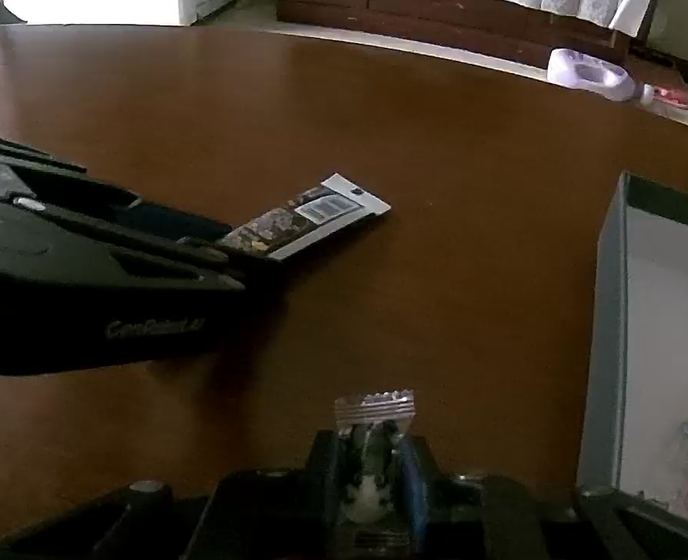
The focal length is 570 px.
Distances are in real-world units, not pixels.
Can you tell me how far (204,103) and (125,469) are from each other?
0.24 metres

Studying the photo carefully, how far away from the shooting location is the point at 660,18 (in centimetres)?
163.2

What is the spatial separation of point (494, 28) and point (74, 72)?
1.47m

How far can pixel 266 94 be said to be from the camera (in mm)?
341

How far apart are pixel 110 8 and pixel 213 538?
6.604ft

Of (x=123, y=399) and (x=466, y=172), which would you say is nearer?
(x=123, y=399)

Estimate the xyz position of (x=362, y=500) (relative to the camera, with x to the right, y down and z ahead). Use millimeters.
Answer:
(4, 45, 111)

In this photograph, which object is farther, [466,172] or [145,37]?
[145,37]

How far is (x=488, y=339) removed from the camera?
0.20m

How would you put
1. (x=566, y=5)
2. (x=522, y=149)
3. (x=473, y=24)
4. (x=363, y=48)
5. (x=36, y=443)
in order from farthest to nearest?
(x=473, y=24)
(x=566, y=5)
(x=363, y=48)
(x=522, y=149)
(x=36, y=443)

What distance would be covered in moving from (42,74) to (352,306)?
0.34m

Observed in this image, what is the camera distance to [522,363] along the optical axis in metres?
0.19

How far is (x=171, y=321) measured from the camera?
0.13 meters

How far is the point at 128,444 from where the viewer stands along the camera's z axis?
0.537 feet

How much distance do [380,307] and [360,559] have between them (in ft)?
0.35

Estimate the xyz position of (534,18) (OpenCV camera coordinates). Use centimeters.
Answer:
(55.1, -77.3, 148.9)

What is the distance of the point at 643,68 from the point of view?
156.1 cm

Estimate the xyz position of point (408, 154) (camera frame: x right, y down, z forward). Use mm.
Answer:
(33, -65, 291)

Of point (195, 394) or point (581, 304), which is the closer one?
point (195, 394)

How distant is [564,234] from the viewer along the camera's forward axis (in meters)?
0.25

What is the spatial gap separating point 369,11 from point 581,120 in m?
1.51

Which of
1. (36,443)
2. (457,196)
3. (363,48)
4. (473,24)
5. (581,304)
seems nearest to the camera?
(36,443)

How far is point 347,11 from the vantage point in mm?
1683
